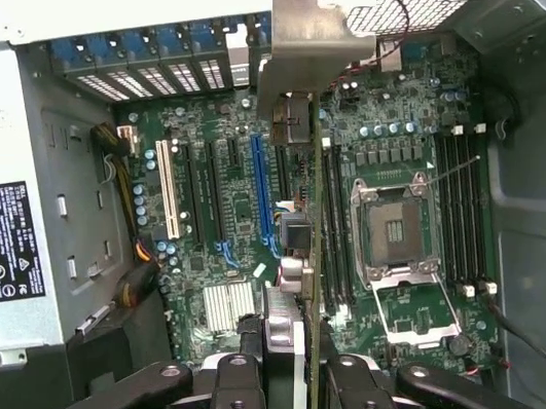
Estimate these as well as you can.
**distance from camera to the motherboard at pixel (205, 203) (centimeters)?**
Roughly 35.9 centimeters.

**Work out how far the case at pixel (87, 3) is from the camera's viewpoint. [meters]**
About 0.203 meters from the camera.

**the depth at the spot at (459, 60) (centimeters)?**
It's about 36.4 centimeters away.

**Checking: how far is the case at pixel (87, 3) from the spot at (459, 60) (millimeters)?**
Best guess: 307 millimeters.

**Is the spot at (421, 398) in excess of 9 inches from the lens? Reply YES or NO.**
NO

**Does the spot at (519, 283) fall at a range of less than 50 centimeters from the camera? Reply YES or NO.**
YES

